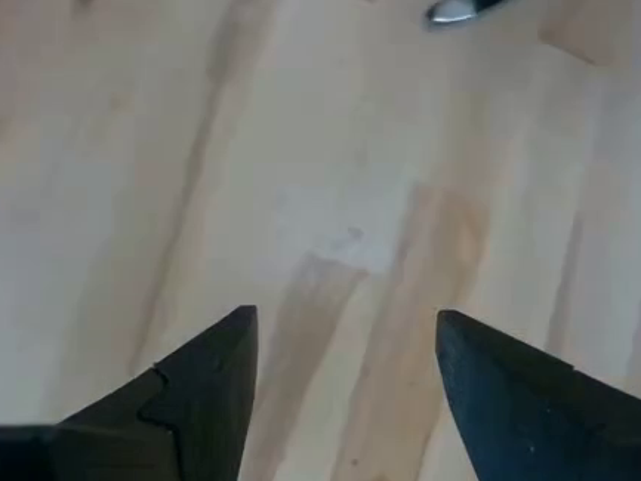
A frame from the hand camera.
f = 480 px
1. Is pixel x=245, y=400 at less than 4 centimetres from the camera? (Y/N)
N
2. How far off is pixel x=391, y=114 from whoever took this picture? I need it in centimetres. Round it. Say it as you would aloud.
twenty-three centimetres
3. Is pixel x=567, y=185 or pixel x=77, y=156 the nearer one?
pixel x=77, y=156
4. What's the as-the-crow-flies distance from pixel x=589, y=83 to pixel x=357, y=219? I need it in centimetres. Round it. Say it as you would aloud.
fourteen centimetres
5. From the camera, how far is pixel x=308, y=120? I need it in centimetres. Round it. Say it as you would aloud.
twenty-three centimetres
